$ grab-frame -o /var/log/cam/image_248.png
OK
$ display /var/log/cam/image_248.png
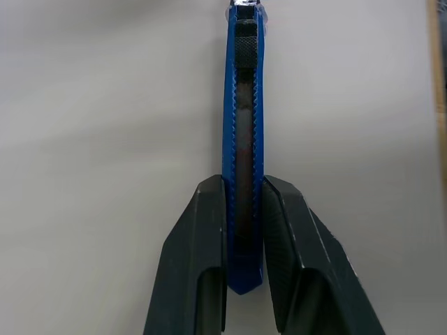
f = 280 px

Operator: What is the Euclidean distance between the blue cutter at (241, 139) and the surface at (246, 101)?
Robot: 1.4cm
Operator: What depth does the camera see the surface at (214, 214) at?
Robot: 6.9cm
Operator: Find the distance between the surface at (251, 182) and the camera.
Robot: 9.3cm
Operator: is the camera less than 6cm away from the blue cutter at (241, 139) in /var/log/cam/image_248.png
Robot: no
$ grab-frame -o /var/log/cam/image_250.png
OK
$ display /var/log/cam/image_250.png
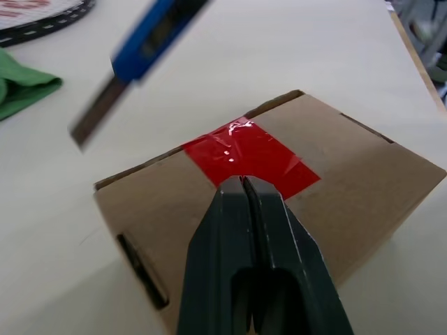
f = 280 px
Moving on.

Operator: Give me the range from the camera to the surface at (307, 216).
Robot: 10.5cm
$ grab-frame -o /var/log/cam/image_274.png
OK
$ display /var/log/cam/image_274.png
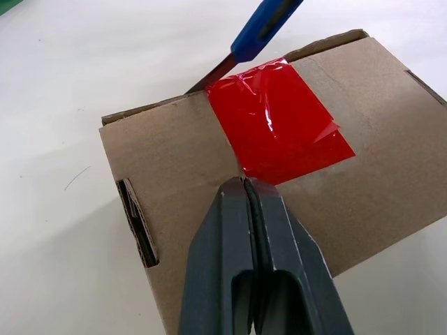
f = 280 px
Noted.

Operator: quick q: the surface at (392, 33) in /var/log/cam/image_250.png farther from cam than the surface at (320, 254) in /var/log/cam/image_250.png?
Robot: yes
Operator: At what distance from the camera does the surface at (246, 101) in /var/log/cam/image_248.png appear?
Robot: 9.6cm
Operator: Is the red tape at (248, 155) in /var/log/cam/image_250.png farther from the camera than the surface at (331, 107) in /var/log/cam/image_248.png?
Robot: yes
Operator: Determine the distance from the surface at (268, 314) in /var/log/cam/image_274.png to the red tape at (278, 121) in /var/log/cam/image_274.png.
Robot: 7.7cm
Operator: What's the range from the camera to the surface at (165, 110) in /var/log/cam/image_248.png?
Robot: 11.1cm
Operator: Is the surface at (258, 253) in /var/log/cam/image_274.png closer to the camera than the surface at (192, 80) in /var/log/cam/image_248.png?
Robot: yes
